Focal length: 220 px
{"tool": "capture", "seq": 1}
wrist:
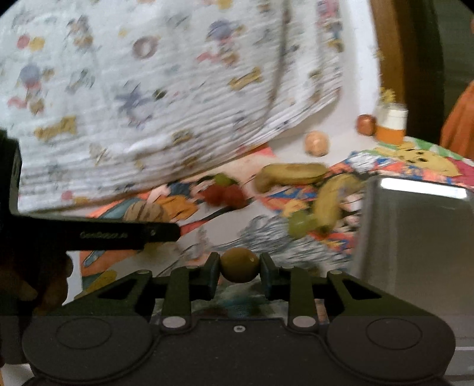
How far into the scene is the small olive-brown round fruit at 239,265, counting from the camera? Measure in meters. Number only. 0.125
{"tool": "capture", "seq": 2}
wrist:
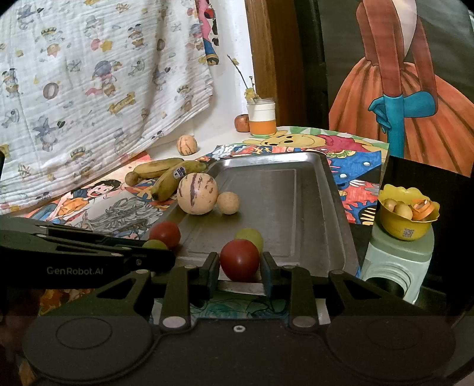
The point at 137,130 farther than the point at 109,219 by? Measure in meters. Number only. 0.173
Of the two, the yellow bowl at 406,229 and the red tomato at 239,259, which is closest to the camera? red tomato
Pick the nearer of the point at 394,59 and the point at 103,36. point at 103,36
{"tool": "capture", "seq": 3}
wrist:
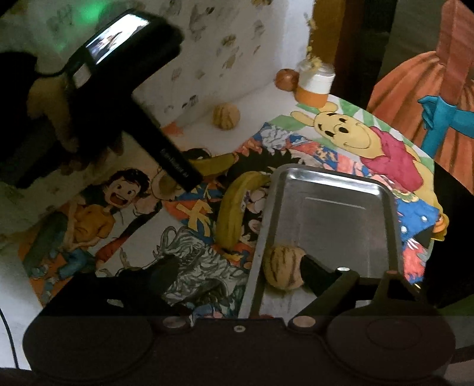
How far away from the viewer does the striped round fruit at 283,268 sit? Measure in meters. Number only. 0.212
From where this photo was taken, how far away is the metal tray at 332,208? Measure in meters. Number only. 0.307
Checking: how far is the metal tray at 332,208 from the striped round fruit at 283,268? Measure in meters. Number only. 0.145
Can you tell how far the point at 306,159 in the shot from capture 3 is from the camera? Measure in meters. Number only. 0.368
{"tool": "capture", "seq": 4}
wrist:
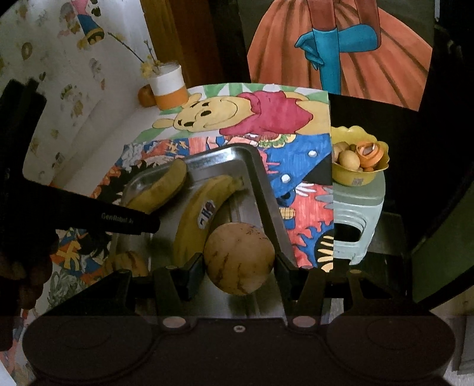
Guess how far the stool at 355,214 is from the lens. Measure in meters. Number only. 0.606
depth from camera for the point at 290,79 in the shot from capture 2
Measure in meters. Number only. 0.666
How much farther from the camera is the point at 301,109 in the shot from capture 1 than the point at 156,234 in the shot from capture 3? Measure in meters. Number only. 0.138
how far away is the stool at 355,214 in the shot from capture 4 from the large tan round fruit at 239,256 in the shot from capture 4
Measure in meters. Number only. 0.596
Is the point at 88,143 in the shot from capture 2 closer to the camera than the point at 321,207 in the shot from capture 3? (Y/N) N
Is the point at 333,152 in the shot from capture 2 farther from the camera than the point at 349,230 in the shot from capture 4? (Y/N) N
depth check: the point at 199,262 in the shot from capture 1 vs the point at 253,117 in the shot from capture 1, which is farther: point at 253,117 in the shot from capture 1
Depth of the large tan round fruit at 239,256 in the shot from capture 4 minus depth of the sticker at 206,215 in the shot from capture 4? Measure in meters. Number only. -0.103
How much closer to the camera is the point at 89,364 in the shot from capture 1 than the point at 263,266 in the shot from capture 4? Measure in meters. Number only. 0.095
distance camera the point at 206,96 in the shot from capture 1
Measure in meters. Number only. 0.310
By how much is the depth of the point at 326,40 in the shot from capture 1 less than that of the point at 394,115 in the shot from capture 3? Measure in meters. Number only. 0.206
